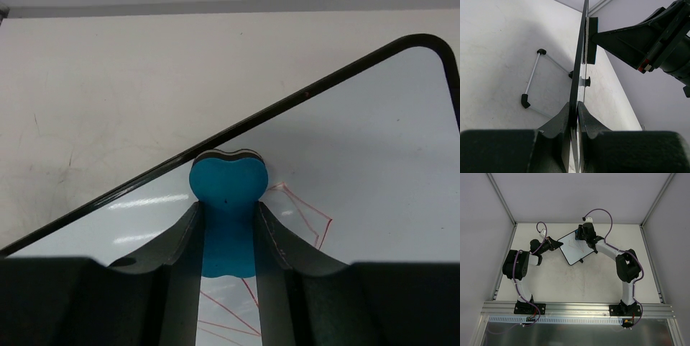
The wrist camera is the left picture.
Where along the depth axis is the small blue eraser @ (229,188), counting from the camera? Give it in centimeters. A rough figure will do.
14cm, roughly.

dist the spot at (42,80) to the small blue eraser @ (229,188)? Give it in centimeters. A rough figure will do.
Around 45cm, point to point.

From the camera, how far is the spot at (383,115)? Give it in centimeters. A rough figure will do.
It's about 15cm away.

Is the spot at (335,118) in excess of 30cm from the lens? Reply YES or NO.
NO

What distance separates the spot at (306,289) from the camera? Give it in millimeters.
That's 47mm.

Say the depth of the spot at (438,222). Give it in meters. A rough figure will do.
Maybe 0.17m.

